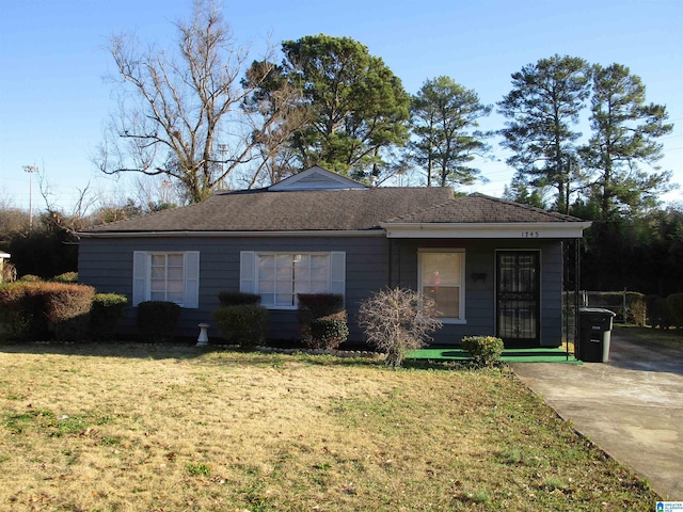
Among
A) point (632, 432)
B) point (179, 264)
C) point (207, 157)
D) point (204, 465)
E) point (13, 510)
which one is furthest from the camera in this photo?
point (207, 157)

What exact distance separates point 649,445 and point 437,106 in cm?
3129

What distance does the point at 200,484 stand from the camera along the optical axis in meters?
4.48

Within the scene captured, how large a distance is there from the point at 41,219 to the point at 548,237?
28.1 m

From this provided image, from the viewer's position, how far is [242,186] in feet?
107

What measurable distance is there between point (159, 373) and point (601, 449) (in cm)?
660

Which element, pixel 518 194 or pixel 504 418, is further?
pixel 518 194

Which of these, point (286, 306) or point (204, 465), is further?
point (286, 306)

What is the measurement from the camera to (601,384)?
28.6ft

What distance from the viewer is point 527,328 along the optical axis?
12.1 metres

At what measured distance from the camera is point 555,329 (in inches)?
468

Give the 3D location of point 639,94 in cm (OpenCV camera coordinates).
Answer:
(1590, -862, 2989)

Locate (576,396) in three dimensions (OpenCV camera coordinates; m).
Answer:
(3.30, 1.97, 7.86)

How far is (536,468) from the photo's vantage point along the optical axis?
4.88m

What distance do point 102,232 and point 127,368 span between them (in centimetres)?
549

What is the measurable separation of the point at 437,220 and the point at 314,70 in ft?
71.4

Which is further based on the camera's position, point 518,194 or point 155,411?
point 518,194

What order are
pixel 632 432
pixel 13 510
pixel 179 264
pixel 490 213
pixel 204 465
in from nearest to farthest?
pixel 13 510, pixel 204 465, pixel 632 432, pixel 490 213, pixel 179 264

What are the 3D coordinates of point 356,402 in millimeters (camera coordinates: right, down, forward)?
(201, 1910, 7301)

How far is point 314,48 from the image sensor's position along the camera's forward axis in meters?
30.2

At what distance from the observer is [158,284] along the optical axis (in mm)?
13664

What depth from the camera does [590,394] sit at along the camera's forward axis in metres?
8.00

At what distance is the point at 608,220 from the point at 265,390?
78.3ft
